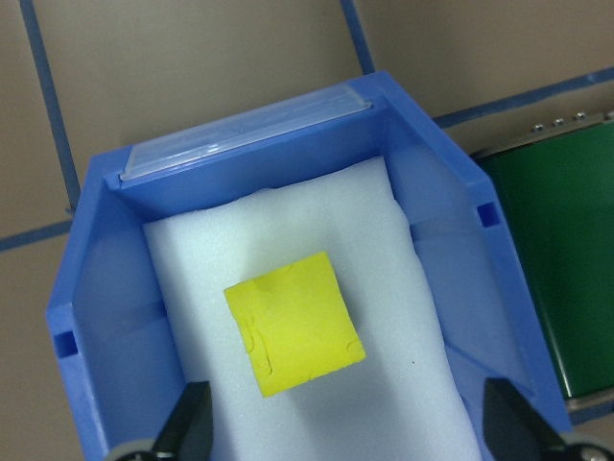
- gripper aperture needed for the yellow block?
- 2 inches
